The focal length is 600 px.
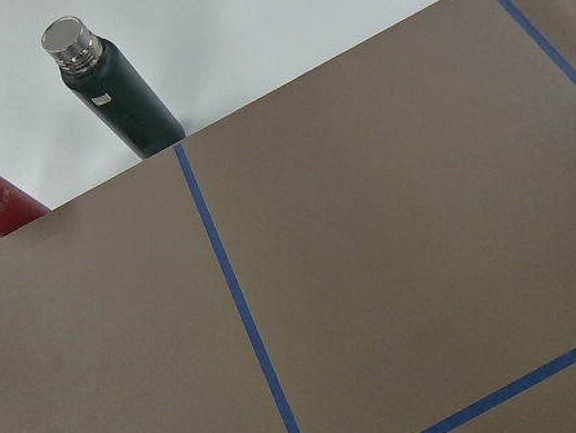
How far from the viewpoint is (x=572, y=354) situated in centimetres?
48.7

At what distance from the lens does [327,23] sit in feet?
2.751

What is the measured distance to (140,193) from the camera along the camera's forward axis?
68.0 cm

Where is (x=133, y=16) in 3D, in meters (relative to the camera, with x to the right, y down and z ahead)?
(-0.242, -0.316, 0.955)

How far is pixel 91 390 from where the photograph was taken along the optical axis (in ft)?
1.962

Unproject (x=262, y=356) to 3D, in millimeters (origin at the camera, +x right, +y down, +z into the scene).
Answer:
(-23, 129, 563)

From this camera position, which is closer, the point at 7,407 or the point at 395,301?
the point at 395,301

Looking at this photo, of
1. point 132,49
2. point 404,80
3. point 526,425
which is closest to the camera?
point 526,425

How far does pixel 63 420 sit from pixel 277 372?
0.215 m

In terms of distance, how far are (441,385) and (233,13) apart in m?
0.630

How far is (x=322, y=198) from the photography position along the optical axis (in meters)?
0.612

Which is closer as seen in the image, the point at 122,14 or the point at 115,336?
the point at 115,336

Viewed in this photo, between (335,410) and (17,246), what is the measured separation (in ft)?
1.341

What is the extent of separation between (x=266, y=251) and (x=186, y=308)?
0.318 feet

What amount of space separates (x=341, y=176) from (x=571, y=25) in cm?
29.1

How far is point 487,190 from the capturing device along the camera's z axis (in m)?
0.566

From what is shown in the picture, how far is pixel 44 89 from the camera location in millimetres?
940

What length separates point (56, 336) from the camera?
0.634 meters

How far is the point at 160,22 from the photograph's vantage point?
933 millimetres

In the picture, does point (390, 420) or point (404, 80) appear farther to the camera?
point (404, 80)

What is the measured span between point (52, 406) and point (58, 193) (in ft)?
1.102

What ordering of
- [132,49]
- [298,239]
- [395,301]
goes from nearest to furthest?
1. [395,301]
2. [298,239]
3. [132,49]

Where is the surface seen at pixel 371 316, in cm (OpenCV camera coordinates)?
(7.6, 9.1, 54.9)
